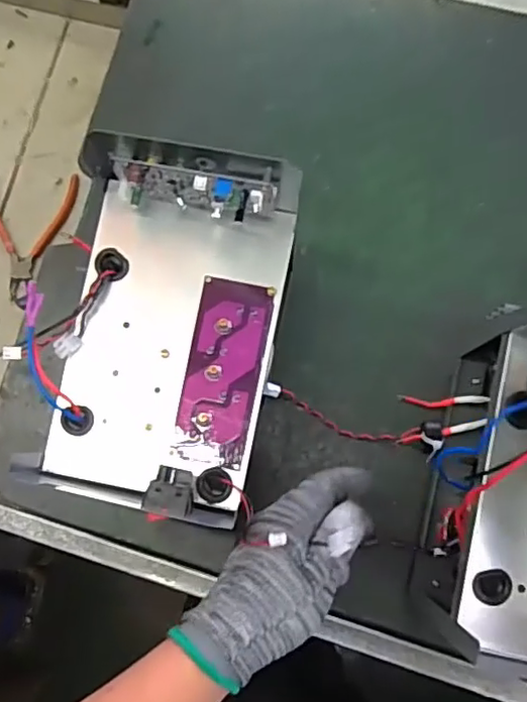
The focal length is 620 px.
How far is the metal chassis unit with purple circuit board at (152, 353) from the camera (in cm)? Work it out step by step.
Edge pixels: (193, 145), (135, 507)
Actual size ≈ 26.4 cm
Apparent size = √((193 - 135)² + (507 - 145)²) = 367 px
Distance from the camera = focal length · actual size / apparent size = 620 · 26.4 / 367 = 44.6 cm
